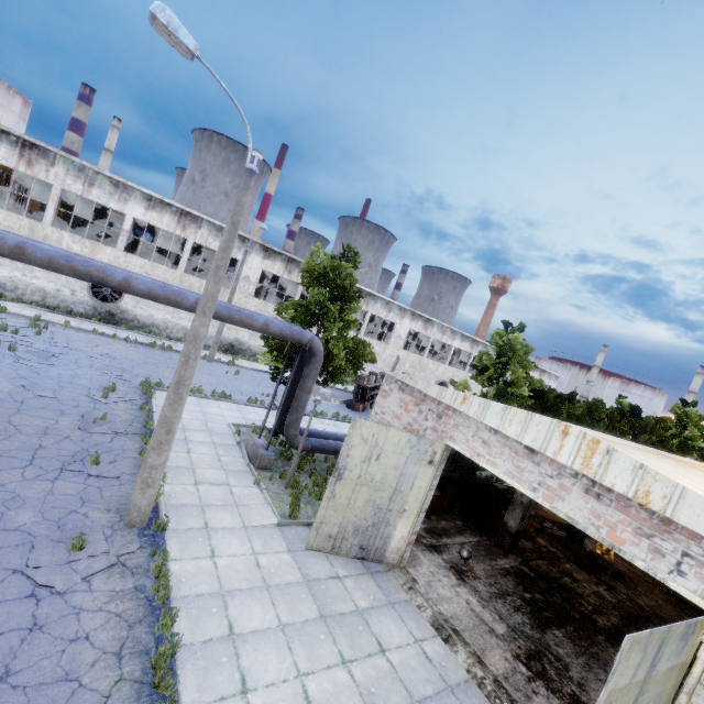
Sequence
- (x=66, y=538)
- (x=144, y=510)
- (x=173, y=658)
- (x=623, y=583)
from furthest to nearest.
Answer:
1. (x=623, y=583)
2. (x=144, y=510)
3. (x=66, y=538)
4. (x=173, y=658)

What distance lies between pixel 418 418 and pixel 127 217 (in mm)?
25541

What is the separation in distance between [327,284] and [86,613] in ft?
42.0

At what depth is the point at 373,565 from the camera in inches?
391

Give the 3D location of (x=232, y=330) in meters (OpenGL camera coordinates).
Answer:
(-10.34, 1.86, -30.48)

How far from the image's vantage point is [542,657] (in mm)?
8688

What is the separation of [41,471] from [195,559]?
15.5 feet

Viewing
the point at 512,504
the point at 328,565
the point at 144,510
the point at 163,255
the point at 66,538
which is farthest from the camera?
the point at 163,255

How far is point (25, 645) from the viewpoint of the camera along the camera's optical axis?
5277mm

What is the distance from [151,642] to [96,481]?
4971mm

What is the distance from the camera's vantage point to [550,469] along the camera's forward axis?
7.52m

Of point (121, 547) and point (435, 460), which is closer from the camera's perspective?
point (121, 547)

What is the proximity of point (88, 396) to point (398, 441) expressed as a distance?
1229 centimetres

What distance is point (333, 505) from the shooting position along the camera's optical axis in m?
9.38

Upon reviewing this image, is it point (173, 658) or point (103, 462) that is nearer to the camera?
point (173, 658)

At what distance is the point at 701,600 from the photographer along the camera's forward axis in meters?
5.37

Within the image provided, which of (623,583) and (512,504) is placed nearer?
(512,504)

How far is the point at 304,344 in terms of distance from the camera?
12820 mm

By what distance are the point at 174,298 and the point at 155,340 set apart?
60.8 feet

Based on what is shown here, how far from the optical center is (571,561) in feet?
47.8

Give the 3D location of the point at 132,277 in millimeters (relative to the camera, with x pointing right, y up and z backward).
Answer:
(-6040, 2043, -9688)

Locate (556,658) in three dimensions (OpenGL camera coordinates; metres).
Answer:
(5.11, -7.67, -8.81)

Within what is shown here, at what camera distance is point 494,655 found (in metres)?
8.20
